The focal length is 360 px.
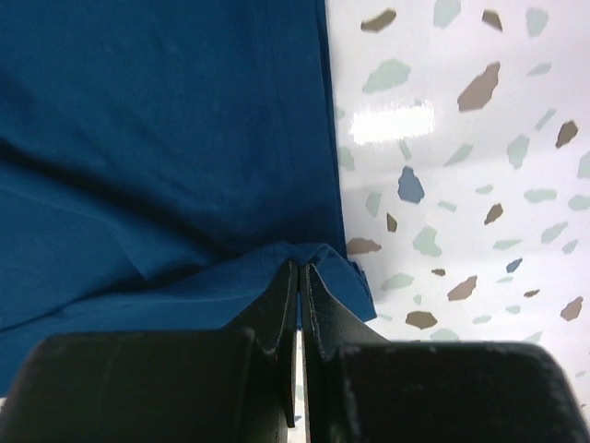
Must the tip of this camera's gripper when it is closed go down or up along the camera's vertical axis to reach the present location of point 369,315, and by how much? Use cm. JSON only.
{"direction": "down", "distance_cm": 3.8}

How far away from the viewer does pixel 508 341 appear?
0.110 feet

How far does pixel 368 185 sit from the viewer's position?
0.607 feet

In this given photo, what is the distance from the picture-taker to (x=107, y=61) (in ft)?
0.507

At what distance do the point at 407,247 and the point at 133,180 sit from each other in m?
0.152

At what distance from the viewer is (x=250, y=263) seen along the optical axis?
0.661ft

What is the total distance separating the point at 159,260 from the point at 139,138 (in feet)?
0.227

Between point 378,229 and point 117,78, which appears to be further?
point 378,229

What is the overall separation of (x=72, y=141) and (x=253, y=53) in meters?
0.098

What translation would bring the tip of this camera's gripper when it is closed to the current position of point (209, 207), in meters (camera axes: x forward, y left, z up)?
(0.042, 0.048, 0.028)

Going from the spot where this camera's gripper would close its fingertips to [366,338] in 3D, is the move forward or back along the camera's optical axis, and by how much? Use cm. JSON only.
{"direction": "back", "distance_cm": 11.6}

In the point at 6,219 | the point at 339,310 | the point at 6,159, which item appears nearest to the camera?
the point at 339,310

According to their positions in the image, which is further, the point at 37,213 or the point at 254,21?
the point at 37,213

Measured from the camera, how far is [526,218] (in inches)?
7.57

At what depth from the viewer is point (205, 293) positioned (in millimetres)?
210

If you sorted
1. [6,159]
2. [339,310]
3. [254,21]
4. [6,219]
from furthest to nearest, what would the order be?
[6,219] > [6,159] > [254,21] > [339,310]

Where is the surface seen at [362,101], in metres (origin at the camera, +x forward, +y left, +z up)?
(0.162, -0.027, 0.056)

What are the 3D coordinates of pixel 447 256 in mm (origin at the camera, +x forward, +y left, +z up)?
(208, -83, -17)

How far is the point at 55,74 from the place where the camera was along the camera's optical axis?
0.516 feet

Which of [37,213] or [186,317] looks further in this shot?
[186,317]

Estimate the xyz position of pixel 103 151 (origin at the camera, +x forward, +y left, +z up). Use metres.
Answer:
(0.176, 0.097, 0.037)

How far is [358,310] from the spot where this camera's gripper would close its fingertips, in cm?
9.0

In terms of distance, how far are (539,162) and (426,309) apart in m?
0.108

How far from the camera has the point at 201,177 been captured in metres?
0.183

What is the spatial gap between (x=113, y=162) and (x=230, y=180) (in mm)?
59

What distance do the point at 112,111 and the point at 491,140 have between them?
0.177 m

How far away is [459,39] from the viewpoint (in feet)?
0.483
